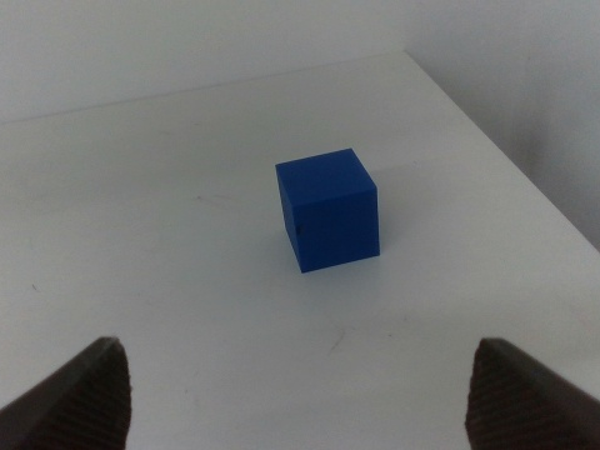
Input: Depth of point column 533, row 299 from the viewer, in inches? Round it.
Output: 12
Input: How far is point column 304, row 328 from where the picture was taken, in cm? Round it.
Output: 31
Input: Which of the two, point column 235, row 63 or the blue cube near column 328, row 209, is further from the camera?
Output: point column 235, row 63
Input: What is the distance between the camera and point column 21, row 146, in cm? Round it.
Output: 56
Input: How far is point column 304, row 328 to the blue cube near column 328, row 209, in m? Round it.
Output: 0.07
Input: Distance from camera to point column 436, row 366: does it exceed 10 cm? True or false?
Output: true
